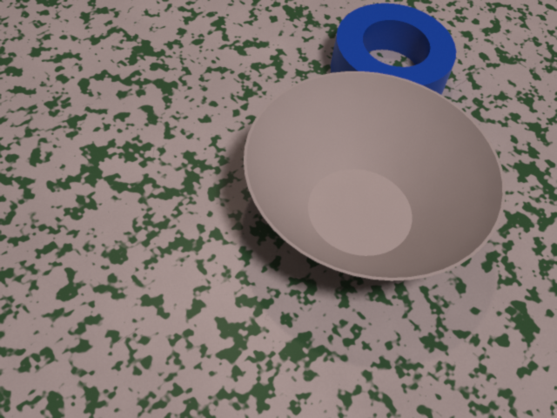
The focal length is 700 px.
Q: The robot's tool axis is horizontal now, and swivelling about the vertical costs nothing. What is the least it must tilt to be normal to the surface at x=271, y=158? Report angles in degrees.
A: 41
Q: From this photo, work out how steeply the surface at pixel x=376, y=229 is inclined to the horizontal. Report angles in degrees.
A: 0
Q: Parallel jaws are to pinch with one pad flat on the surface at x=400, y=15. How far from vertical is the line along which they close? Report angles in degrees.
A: 0
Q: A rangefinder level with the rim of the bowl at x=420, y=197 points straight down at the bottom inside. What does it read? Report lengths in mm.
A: 31
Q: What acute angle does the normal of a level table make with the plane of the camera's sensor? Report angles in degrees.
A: 55
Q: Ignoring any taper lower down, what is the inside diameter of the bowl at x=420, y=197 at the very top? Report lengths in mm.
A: 98
